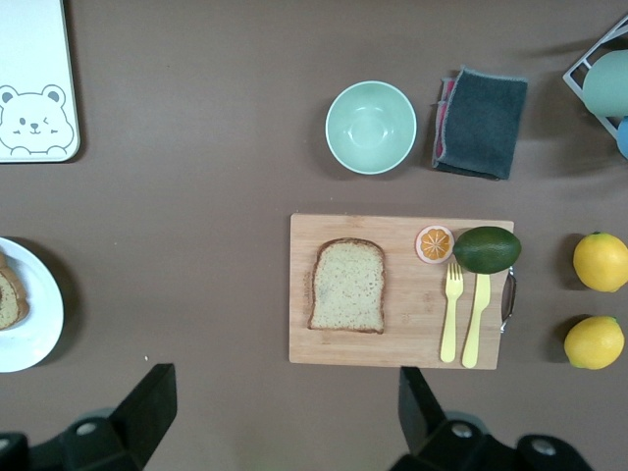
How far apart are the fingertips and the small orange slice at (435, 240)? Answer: 44.3 cm
